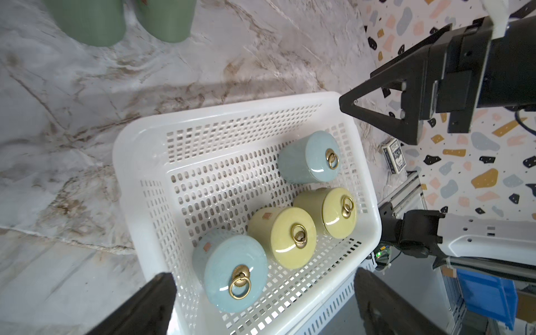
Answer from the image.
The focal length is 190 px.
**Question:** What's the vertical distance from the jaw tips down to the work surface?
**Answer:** 0.220 meters

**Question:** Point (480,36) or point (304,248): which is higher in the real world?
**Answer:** point (480,36)

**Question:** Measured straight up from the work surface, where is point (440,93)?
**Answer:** 0.255 meters

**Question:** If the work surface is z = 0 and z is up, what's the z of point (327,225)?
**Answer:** 0.091 meters

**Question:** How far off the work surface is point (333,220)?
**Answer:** 0.095 meters

